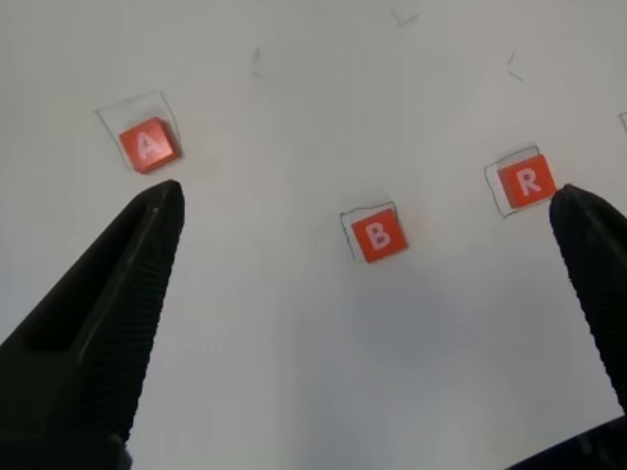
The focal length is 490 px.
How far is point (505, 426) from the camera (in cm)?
35.1
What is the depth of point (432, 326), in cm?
35.2
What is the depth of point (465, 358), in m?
0.352
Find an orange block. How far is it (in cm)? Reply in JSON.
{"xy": [380, 235], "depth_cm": 33.8}
